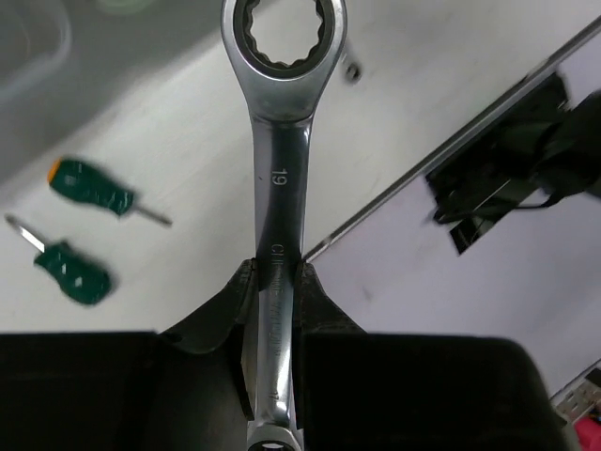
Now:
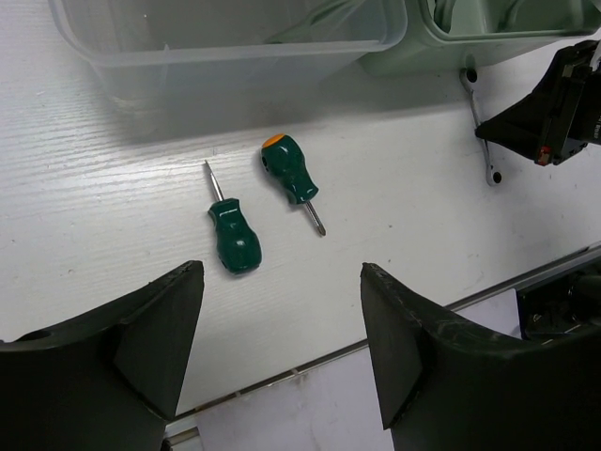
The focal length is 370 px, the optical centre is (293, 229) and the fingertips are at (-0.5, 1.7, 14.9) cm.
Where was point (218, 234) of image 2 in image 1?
[58, 281]
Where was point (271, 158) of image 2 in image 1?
[65, 189]
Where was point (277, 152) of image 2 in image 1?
[65, 184]
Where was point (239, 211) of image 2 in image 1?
[66, 252]
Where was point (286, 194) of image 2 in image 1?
[107, 208]
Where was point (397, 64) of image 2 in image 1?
out of view
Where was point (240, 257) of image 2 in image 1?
[86, 293]
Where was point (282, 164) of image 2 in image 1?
[78, 192]
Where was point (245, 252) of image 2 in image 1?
[86, 288]
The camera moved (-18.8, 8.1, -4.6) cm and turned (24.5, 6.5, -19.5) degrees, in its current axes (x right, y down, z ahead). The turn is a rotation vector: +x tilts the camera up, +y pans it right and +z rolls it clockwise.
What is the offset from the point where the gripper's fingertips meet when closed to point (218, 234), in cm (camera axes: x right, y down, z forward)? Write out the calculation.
Same point in image 1: (58, 281)
Lens distortion: small
Without the rotation = (58, 281) rotated by (-24.5, -6.5, 19.5) degrees = (-74, 358)
Parallax in x = -74 - 218 = -292 px
Pixels from centre = -74 - 293 = -367 px
Depth = (focal length * move right - pixels from centre * move ahead) / parallax = (370 * (-18.8) - (-367) * (-4.6)) / (-292) = (-6956 - 1688.2) / (-292) = -8644.2 / (-292) = 29.6 cm
Right of the camera = (x - centre x) * depth / focal length = (218 - 293) * 29.6 / 370 = -6.0 cm
Down from the camera = (y - centre y) * depth / focal length = (234 - 229) * 29.6 / 370 = 0.4 cm
From the fingertips = (right, down, depth) - fingertips = (-6.0, 0.4, 29.6) - (-0.5, 1.7, 14.9) = (-5.5, -1.3, 14.7) cm
Between the fingers? no
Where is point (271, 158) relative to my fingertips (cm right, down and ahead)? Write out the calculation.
Same point in image 1: (65, 189)
Lens distortion: small
Without the rotation = (65, 189) rotated by (-24.5, -6.5, 19.5) degrees = (4, 261)
Parallax in x = 4 - 271 = -267 px
Pixels from centre = 4 - 293 = -289 px
Depth = (focal length * move right - pixels from centre * move ahead) / parallax = (370 * (-18.8) - (-289) * (-4.6)) / (-267) = (-6956 - 1329.4) / (-267) = -8285.4 / (-267) = 31.0 cm
Right of the camera = (x - centre x) * depth / focal length = (271 - 293) * 31.0 / 370 = -1.8 cm
Down from the camera = (y - centre y) * depth / focal length = (158 - 229) * 31.0 / 370 = -5.9 cm
From the fingertips = (right, down, depth) - fingertips = (-1.8, -5.9, 31.0) - (-0.5, 1.7, 14.9) = (-1.3, -7.6, 16.1) cm
Between the fingers? no
